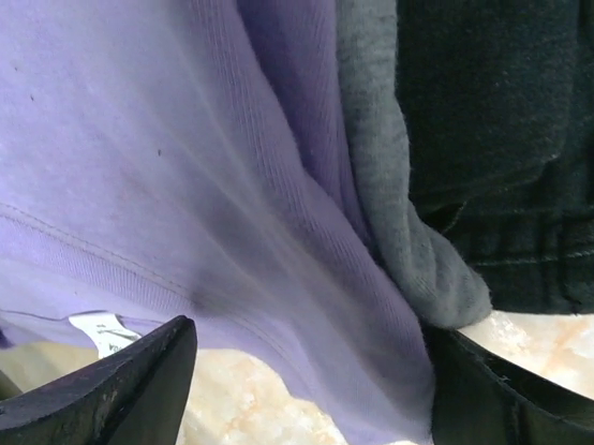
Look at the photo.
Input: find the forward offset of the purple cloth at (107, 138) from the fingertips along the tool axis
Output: Along where the gripper points, the separation between its tips and the purple cloth at (107, 138) is 0.010 m.
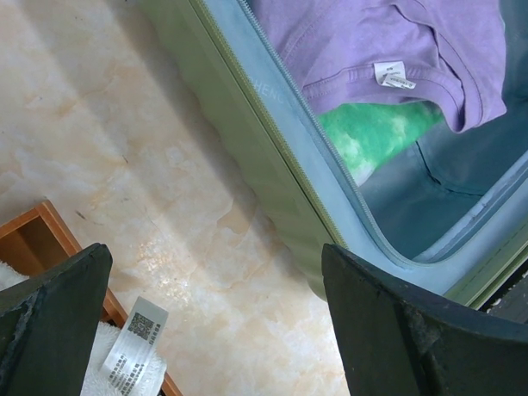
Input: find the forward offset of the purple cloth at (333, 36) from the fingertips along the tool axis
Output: Along where the gripper points, the separation between its tips and the purple cloth at (333, 36) is 0.193 m.
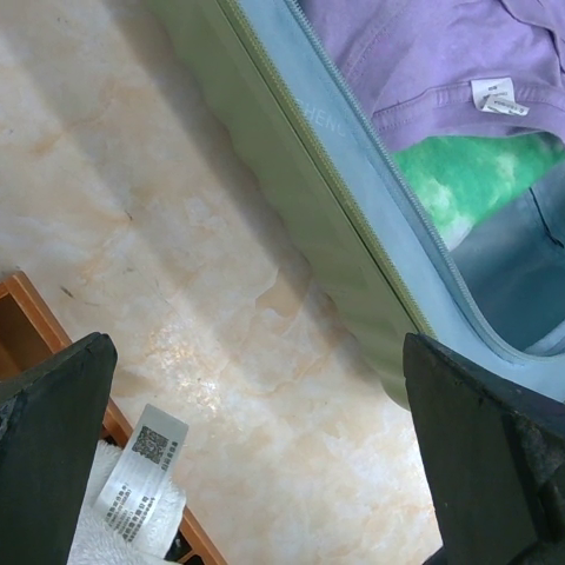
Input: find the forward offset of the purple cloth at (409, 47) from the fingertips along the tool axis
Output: Along where the gripper points, the separation between its tips and the purple cloth at (409, 47) is 0.189 m.
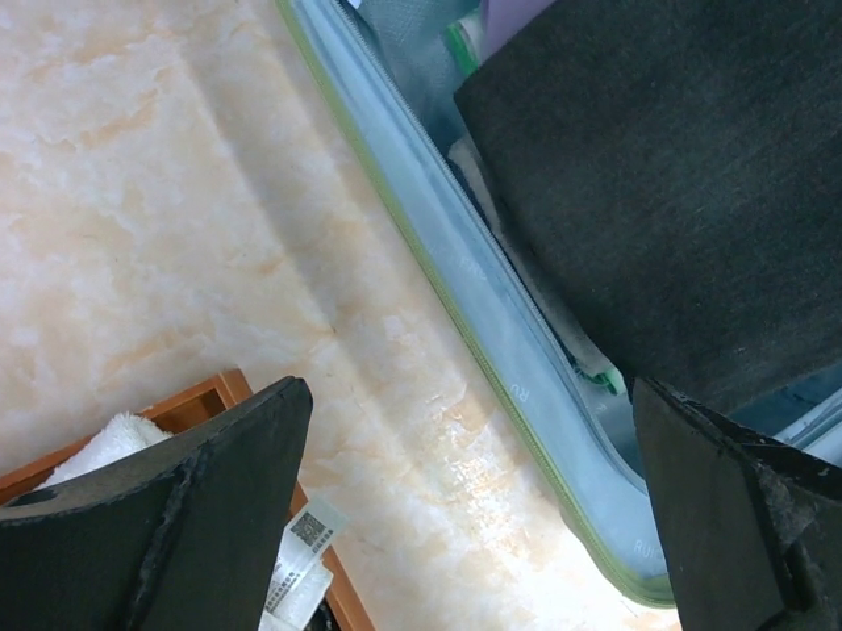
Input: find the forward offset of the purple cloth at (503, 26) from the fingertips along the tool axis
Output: Along where the gripper points, the separation between its tips and the purple cloth at (503, 26) is 0.252 m.
